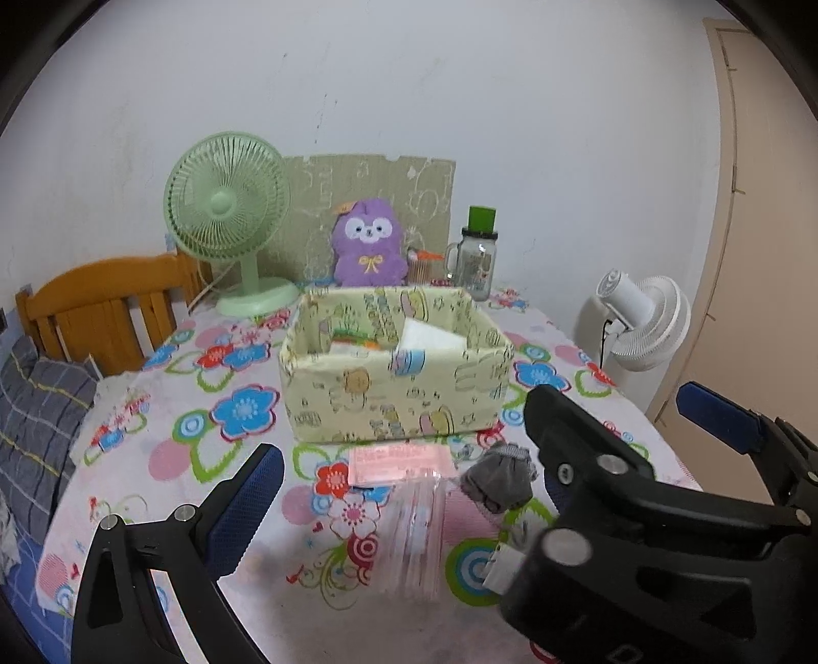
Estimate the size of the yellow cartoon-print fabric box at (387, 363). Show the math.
Real span ~ 18.9 cm
Opposite edges: (279, 366), (512, 361)
Span in the image = sqrt((512 - 279)**2 + (366 - 361)**2) = 233 px
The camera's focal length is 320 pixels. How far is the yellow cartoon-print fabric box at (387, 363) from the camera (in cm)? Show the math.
Depth = focal length * real span / span in the image = 320 * 18.9 / 233 = 26.0 cm
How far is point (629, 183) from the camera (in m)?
0.65
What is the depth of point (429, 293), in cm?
37.4
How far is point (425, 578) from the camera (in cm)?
16.5
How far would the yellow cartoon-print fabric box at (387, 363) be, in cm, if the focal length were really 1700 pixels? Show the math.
Depth = focal length * real span / span in the image = 1700 * 18.9 / 233 = 137.9 cm
